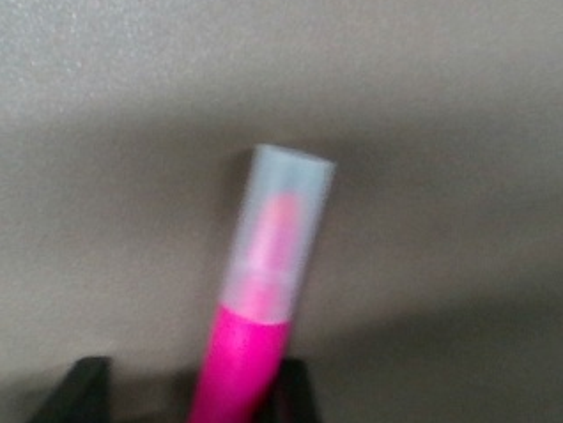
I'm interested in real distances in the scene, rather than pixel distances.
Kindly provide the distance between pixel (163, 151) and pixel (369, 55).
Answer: 48 millimetres
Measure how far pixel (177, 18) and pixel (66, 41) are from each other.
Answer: 24 millimetres
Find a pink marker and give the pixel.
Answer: (259, 287)
